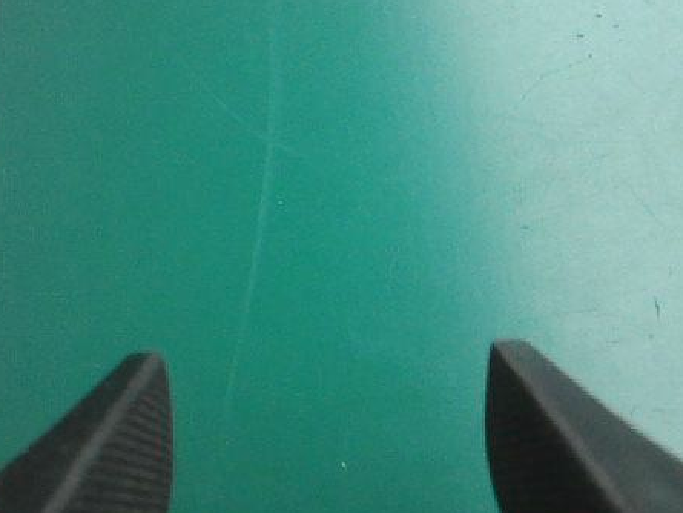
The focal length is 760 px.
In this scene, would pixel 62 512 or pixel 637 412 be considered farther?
pixel 637 412

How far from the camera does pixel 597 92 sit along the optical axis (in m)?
0.362

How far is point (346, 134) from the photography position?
1.289 ft

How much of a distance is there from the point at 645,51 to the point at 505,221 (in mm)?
107

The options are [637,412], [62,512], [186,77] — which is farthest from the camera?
[186,77]

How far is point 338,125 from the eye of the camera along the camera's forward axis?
39.6cm

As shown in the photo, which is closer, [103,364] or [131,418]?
[131,418]

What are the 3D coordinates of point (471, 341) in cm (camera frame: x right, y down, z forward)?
(5.7, 3.7, 34.1)

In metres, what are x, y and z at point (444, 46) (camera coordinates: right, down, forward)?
(0.054, -0.110, 0.394)

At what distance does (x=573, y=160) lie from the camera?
35.5 centimetres

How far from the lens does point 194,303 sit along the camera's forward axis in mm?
386

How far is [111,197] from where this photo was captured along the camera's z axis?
16.61 inches

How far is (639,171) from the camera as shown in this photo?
0.345 meters

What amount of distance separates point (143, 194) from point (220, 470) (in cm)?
15.6

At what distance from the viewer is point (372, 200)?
376mm

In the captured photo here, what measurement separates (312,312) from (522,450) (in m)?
0.266

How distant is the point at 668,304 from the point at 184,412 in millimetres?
222

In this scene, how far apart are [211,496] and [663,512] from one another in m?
0.304

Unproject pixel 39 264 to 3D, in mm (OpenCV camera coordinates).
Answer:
(-168, 5, 421)

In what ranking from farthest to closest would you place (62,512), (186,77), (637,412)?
(186,77) → (637,412) → (62,512)

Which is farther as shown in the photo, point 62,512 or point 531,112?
point 531,112

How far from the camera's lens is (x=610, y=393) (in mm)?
319

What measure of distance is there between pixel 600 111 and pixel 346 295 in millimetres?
148
